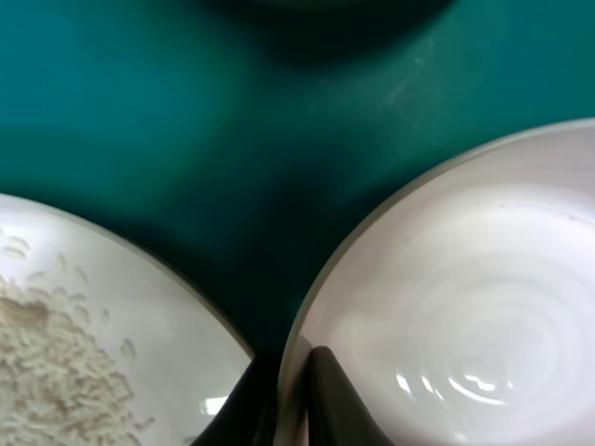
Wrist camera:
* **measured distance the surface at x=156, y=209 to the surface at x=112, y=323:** 38 millimetres
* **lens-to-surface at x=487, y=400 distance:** 109 millimetres
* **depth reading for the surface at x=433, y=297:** 104 millimetres
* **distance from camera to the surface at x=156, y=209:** 117 millimetres
